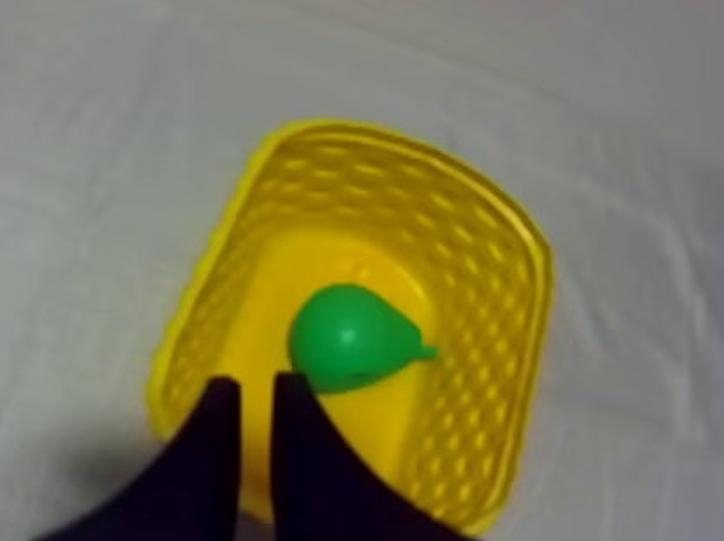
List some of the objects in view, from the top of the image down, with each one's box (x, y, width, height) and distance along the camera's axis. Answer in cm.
- yellow plastic basket: [148, 120, 404, 414], 42.2 cm
- green toy pear: [290, 284, 148, 110], 37.6 cm

